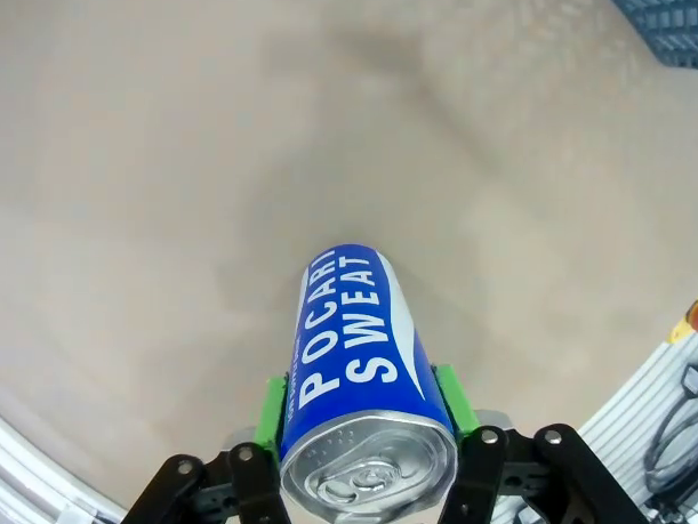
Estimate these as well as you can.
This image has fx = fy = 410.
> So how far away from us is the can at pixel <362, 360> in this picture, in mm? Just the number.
116
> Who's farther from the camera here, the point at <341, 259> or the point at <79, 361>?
point at <79, 361>
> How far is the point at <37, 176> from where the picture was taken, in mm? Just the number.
195
